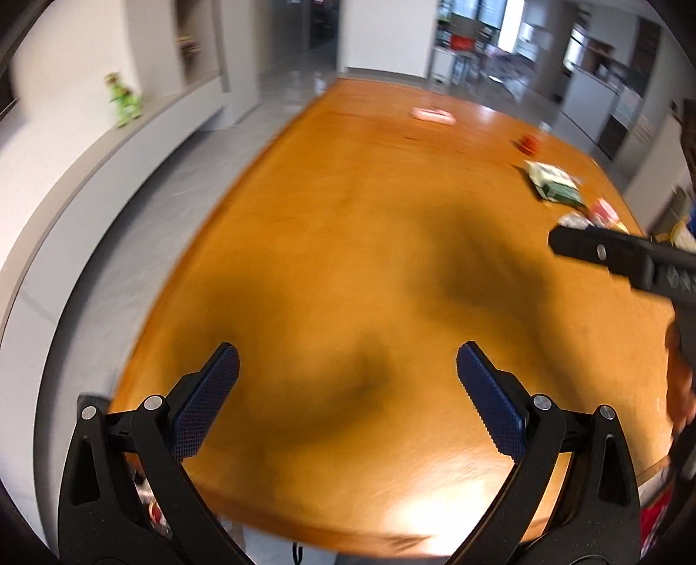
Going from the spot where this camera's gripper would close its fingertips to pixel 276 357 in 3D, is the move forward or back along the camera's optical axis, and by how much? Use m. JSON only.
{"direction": "forward", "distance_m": 0.039}

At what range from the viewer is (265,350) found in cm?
17.2

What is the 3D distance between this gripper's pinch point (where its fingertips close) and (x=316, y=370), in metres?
0.050

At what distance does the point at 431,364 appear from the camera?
0.568 feet

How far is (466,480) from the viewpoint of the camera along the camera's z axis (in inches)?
4.96

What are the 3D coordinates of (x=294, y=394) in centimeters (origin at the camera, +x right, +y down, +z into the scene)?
(-3.5, 7.4, 15.7)

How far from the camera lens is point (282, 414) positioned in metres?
0.149

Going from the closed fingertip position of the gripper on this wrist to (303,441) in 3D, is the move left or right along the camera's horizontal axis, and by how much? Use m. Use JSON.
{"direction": "left", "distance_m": 0.027}

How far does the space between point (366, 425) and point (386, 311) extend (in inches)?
3.25

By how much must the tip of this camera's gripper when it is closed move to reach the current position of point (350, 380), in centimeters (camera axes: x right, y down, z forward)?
(0.1, 3.2, 3.5)

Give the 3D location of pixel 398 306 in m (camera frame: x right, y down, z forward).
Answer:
(0.037, 0.021, 0.197)

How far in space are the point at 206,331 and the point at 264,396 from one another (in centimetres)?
6.5

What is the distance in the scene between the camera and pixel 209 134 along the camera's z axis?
1.214 metres

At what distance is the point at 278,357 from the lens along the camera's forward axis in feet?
0.558

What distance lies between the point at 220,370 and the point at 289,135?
344 mm

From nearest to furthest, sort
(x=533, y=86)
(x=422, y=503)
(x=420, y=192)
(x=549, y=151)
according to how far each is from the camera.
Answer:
(x=422, y=503) < (x=420, y=192) < (x=549, y=151) < (x=533, y=86)

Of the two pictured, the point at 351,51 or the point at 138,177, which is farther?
the point at 351,51

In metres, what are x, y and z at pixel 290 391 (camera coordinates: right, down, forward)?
(-0.038, 0.073, 0.158)

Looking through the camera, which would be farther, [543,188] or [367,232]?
[543,188]

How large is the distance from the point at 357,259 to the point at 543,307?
181 millimetres

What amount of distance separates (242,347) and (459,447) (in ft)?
0.531

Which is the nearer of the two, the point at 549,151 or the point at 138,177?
the point at 549,151

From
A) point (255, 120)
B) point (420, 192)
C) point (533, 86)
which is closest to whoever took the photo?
point (420, 192)

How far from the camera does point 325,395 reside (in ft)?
0.520

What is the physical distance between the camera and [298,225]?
0.777ft

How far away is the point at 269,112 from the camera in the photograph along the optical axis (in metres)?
1.371

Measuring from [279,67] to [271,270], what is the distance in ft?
9.961
